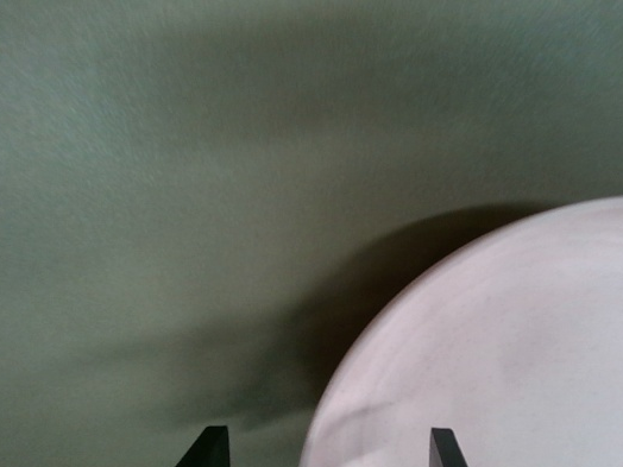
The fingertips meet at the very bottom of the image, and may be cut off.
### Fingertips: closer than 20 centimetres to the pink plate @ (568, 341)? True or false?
True.

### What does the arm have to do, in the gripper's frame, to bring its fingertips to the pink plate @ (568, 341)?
9.3 centimetres to the right, then 4.1 centimetres up, then 1.8 centimetres forward.

